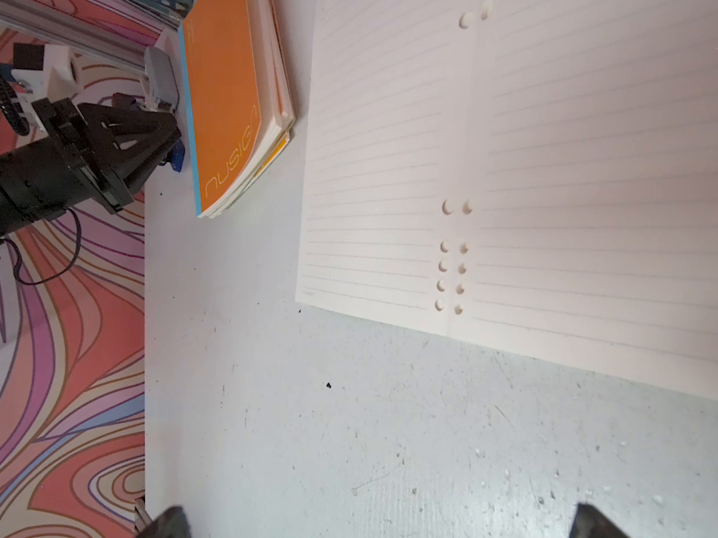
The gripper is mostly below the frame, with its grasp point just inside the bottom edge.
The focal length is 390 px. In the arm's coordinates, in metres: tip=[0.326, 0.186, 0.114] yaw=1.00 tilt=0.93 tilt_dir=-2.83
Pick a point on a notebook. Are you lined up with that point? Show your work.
Notebook: pixel (632, 172)
Spot straight below the gripper: (560, 447)
Error right in the image: about 0.031 m
Error up in the image: about 0.101 m
Image right, in the arm's axes = (cos(yaw), sin(yaw)) = (cos(1.00), sin(1.00)) = (0.540, 0.841)
Image up, in the arm's axes = (-sin(yaw), cos(yaw)) = (-0.841, 0.540)
Move = error right * image right + error up * image up = 0.031 * (0.540, 0.841) + 0.101 * (-0.841, 0.540) = (-0.068, 0.081) m
New position = tip + move = (0.326, 0.186) + (-0.068, 0.081) = (0.258, 0.267) m
Length of the move = sqrt((-0.068)^2 + 0.081^2) = 0.106 m
Lined up (within 0.02 m)? 0.106 >= 0.02, so no
